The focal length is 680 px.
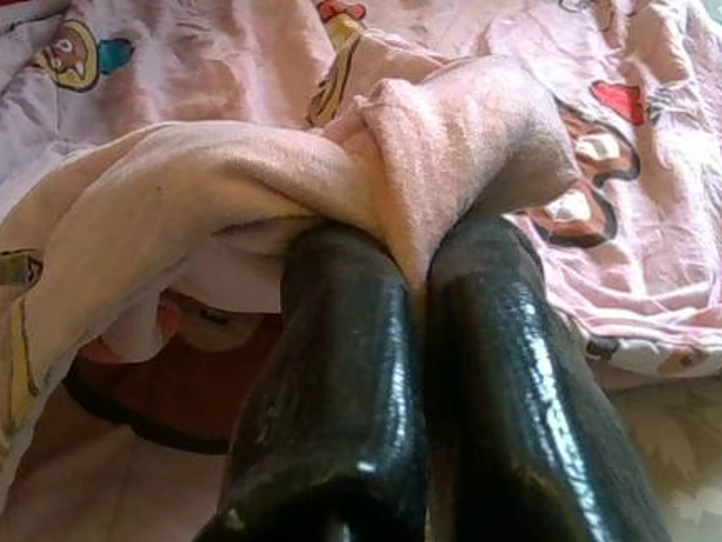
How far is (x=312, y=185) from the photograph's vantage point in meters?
0.081

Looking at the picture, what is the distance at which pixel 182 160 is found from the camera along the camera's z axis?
0.088 m

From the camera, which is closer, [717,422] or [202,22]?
[717,422]

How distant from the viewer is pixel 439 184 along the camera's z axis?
0.082 meters

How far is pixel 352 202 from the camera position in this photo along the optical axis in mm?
80

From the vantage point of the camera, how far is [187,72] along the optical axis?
0.554 metres

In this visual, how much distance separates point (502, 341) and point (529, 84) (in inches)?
2.17

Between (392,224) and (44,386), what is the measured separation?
3.96 inches

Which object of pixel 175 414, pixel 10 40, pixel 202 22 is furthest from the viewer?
pixel 202 22

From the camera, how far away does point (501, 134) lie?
92 millimetres

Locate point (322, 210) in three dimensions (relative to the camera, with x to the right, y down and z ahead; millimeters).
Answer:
(-5, -7, 81)

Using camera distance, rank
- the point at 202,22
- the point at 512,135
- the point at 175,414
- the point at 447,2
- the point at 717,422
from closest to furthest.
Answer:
1. the point at 512,135
2. the point at 175,414
3. the point at 717,422
4. the point at 202,22
5. the point at 447,2

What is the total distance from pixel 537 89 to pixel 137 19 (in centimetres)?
57.1

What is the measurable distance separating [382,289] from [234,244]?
2.7cm

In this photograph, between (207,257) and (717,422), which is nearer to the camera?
(207,257)

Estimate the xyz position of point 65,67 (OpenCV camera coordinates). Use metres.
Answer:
(-0.236, -0.162, 0.522)

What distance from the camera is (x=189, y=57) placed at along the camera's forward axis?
568 millimetres

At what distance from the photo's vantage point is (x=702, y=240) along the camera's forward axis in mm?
504

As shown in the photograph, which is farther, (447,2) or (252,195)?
(447,2)

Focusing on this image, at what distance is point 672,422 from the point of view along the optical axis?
0.423 meters

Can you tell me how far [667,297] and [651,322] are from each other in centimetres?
5.6

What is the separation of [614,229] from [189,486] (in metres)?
0.363

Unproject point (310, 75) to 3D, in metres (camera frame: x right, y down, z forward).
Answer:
(-0.044, -0.168, 0.565)
